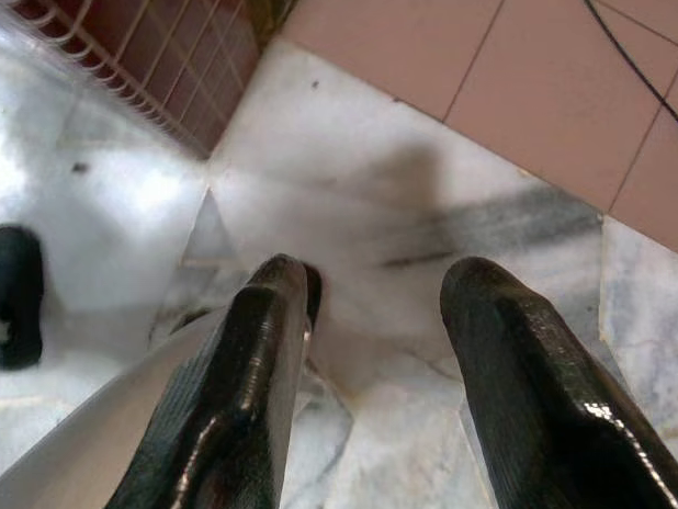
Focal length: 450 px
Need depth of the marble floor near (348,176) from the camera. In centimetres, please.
65.7

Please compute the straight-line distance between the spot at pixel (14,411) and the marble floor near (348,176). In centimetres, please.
58.0

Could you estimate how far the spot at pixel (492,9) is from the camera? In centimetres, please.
67.3

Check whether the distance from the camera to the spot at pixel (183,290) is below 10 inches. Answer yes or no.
No.

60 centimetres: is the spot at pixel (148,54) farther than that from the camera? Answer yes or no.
No.

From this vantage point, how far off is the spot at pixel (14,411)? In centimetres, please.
63.0

